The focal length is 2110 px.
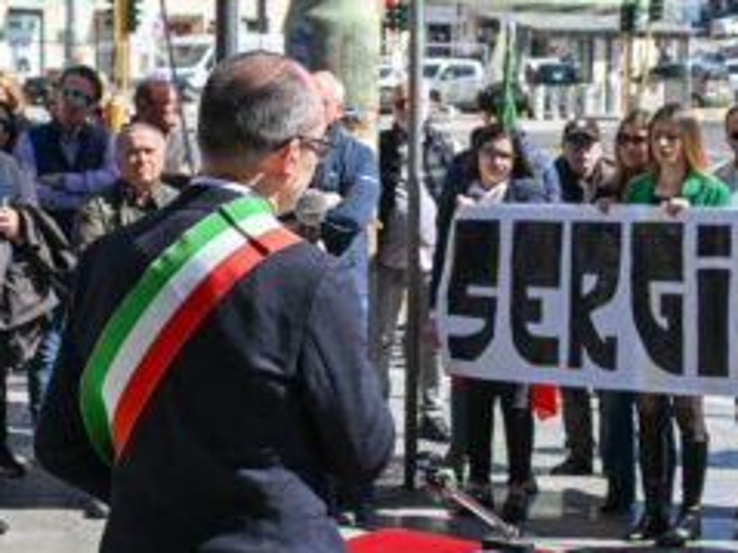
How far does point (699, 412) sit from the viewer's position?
883 centimetres

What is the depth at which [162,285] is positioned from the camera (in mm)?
3682

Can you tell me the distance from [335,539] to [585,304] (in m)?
5.20

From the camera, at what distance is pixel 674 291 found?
863cm

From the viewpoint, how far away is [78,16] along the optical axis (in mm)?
54822

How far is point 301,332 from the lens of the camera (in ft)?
12.0

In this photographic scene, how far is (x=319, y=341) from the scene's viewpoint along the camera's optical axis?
366 cm

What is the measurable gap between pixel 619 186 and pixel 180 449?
5846 mm

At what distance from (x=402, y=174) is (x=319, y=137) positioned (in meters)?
7.12

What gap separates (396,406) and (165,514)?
8.40 metres

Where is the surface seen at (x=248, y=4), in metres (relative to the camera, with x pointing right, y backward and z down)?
(-3.76, -65.96, -8.49)

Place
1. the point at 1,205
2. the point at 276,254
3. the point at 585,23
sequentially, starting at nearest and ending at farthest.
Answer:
the point at 276,254 < the point at 1,205 < the point at 585,23

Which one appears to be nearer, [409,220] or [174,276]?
[174,276]

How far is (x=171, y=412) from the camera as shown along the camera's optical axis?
369 cm

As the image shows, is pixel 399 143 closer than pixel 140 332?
No

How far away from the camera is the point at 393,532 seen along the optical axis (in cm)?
513

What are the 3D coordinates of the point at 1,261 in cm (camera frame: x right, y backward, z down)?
(-151, -875, -6)

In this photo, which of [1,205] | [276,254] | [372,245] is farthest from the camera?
[372,245]

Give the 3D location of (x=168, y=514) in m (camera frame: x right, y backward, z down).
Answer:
(-0.35, -3.67, 0.41)

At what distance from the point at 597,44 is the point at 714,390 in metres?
66.3

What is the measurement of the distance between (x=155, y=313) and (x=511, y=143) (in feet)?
19.7

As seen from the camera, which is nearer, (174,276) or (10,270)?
(174,276)

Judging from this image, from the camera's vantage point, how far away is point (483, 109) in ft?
34.0
